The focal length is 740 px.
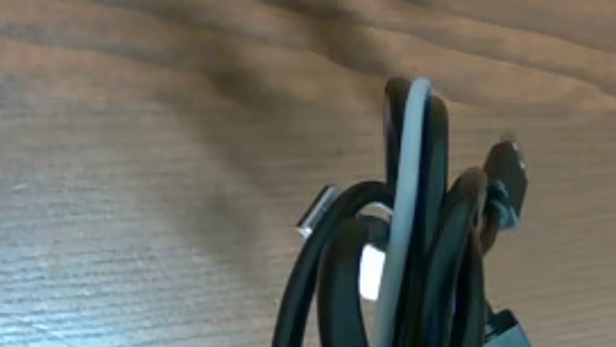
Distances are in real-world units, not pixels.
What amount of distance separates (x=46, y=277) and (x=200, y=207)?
5.4 centimetres

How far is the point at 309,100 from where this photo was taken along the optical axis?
27.4cm

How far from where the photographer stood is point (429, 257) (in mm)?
98

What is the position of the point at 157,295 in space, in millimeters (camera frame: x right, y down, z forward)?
(-51, 43, 263)

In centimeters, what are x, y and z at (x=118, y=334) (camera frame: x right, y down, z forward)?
(-6.3, 5.5, 26.0)

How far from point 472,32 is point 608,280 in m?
0.15

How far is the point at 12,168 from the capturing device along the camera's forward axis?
24.0cm

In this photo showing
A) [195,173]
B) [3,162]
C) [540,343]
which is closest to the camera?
[3,162]

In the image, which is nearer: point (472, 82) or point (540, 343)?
point (472, 82)

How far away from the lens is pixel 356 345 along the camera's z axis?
0.09m

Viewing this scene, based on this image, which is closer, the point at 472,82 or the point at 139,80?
the point at 139,80

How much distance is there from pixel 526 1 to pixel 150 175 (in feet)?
0.55

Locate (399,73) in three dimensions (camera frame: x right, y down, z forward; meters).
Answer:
(0.037, -0.038, 0.287)

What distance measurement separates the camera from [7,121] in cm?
23.8

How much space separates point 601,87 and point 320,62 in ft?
0.46

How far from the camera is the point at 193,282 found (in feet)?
0.88

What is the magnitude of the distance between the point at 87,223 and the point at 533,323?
0.20 metres

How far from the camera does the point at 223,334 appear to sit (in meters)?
0.27

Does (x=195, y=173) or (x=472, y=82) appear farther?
(x=472, y=82)

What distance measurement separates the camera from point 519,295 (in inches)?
12.87

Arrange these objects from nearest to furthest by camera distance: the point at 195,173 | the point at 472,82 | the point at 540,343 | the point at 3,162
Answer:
1. the point at 3,162
2. the point at 195,173
3. the point at 472,82
4. the point at 540,343

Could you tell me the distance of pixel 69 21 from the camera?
24.1 centimetres
